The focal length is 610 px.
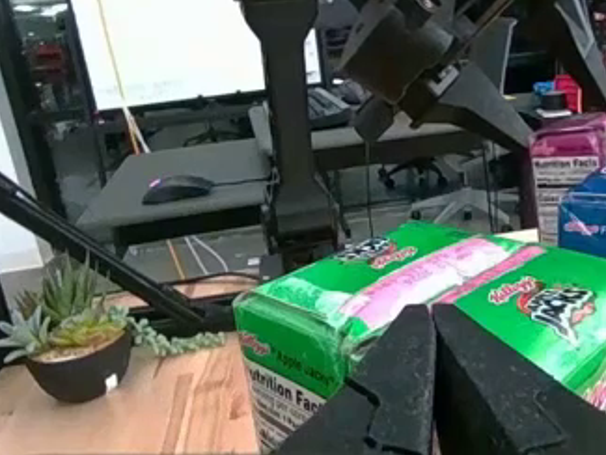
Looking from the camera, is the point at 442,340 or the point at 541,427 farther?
the point at 442,340

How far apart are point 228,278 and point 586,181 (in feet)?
2.397

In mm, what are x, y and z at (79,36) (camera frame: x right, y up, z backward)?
(-1193, 1034, -3425)

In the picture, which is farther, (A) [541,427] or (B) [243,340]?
(B) [243,340]

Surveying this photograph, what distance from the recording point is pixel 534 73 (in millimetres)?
3547

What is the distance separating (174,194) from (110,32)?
2.595 meters

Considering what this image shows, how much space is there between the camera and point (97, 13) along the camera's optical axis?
339.6 centimetres

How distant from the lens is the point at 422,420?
0.209ft

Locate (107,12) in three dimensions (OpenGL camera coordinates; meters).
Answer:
(-1.036, 1.158, -3.385)

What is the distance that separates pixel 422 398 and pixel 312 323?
6.8cm

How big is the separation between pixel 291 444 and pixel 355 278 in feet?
0.285

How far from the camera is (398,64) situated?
0.278 metres

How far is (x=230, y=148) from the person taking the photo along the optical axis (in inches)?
61.94

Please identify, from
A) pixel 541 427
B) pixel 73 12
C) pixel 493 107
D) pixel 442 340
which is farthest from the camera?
pixel 73 12

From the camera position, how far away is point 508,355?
3.13 inches

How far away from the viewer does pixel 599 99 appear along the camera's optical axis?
0.966ft

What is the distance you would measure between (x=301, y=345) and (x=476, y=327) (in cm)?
5.4

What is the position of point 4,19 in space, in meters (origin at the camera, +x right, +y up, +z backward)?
(-1.645, 1.160, -3.579)

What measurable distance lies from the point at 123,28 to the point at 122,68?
0.209 meters

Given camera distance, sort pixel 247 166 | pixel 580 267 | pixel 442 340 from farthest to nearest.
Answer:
pixel 247 166
pixel 580 267
pixel 442 340

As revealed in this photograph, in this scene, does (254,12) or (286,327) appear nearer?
(286,327)

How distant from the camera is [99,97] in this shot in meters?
3.528

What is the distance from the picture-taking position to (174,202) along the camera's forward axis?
45.11 inches
